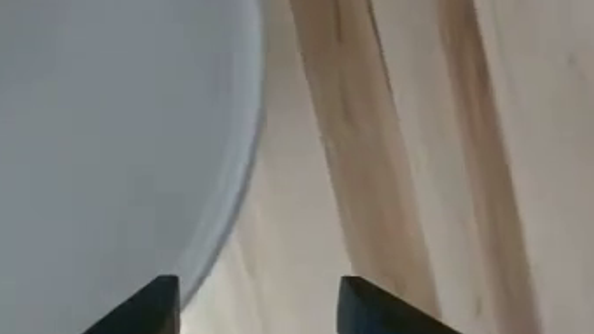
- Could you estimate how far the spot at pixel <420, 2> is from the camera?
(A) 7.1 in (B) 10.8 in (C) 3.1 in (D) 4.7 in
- B
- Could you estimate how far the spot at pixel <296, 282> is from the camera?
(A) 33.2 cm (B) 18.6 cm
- A
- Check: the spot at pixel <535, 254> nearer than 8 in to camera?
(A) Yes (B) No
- B
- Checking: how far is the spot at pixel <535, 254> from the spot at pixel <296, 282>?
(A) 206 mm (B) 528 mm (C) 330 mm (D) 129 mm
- D
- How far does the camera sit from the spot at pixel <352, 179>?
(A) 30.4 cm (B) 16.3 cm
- A
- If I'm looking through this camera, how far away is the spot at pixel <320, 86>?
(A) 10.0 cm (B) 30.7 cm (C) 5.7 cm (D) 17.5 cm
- B
